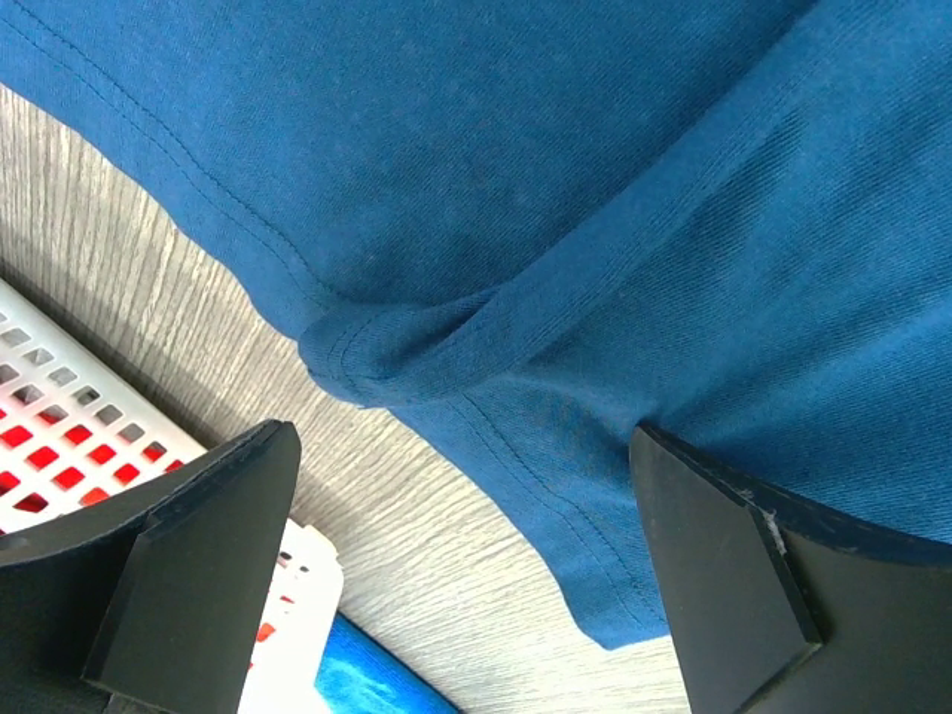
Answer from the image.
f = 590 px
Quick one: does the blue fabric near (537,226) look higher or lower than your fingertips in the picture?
higher

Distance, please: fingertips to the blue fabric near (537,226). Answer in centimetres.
5.5

